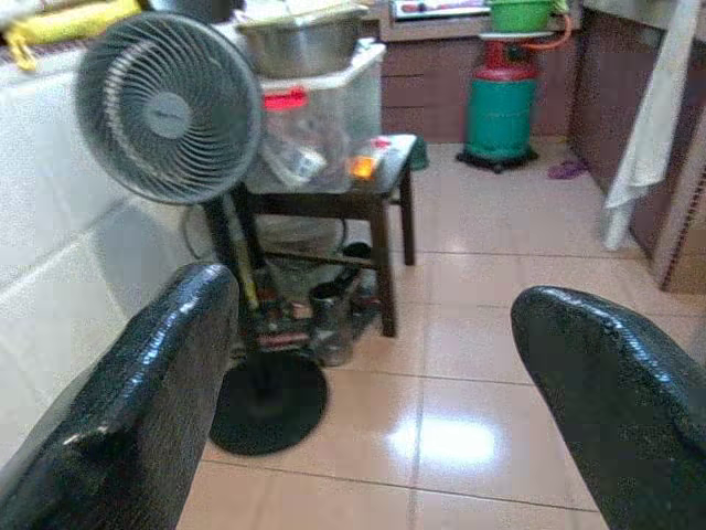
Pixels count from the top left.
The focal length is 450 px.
**Question:** For the log: distance between the surface at (54, 144) and the surface at (30, 286), in metres? Leave out the unit.
**Answer:** 0.229

**Question:** Of the surface at (61, 282) and the surface at (397, 325), which sits deeper in the scene?
**Answer:** surface at (397, 325)

**Question:** What is the Euclidean distance between the surface at (116, 141) and the surface at (397, 325), in metres? Leave out the unit.
**Answer:** 0.869

**Question:** Could you estimate how far the surface at (54, 144) is from the camera, in metres? Leave out the unit.
**Answer:** 0.722

**Question:** Report the depth value at the surface at (116, 141). Use metres. Leave out the unit.
**Answer:** 0.633

